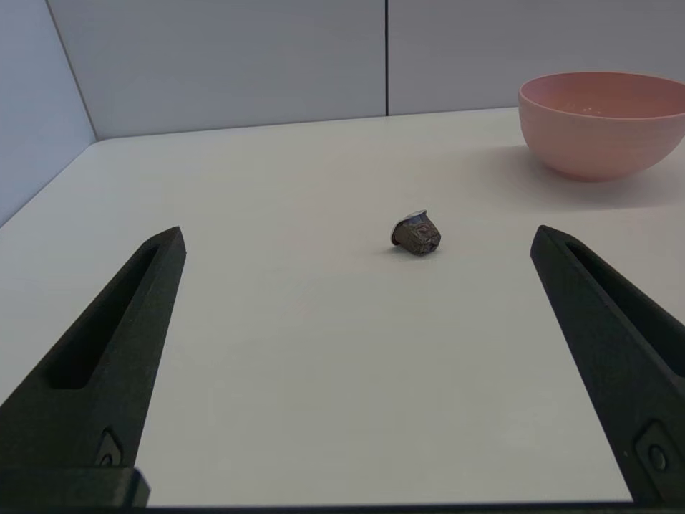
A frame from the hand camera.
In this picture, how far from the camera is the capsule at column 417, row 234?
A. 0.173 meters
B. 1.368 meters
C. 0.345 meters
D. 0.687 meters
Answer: C
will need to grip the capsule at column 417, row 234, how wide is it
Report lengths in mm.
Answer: 30 millimeters.
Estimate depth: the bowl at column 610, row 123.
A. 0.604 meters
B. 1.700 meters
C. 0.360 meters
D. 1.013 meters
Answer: C
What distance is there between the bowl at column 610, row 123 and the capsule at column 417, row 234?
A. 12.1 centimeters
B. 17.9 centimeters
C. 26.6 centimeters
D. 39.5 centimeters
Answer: B
